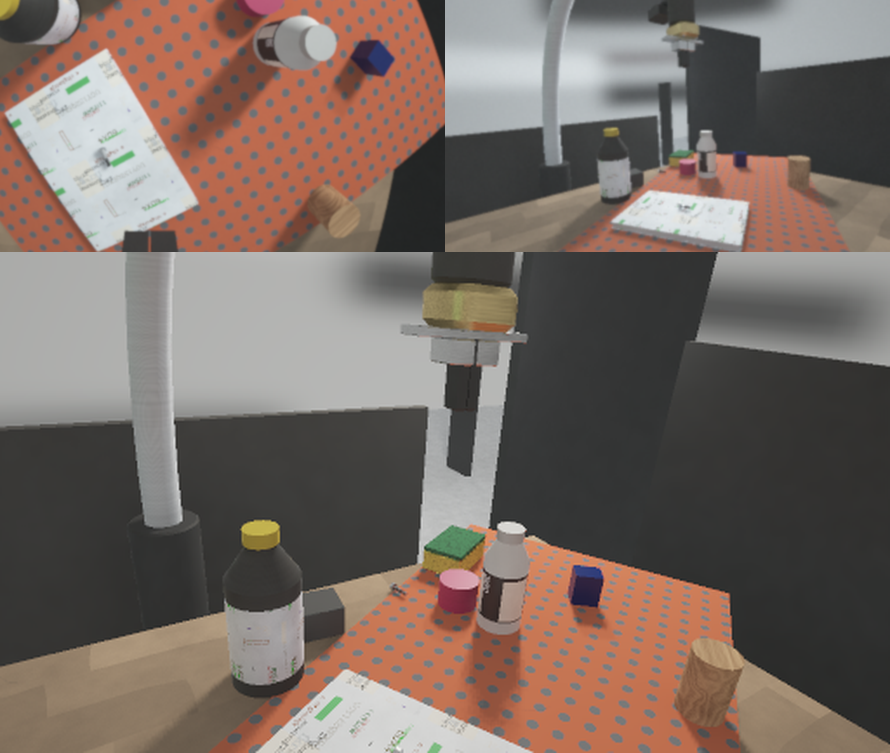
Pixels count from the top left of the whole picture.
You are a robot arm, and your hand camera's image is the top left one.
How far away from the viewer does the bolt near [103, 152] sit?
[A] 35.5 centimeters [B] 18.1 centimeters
A
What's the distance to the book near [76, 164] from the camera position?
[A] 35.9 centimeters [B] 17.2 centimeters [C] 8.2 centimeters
A
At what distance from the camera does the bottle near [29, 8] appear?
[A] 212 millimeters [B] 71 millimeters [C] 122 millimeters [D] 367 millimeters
A
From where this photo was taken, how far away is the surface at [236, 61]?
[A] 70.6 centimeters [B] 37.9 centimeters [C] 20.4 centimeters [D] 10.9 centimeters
B
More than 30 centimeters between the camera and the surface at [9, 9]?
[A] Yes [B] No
B
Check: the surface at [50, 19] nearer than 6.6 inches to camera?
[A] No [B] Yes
A
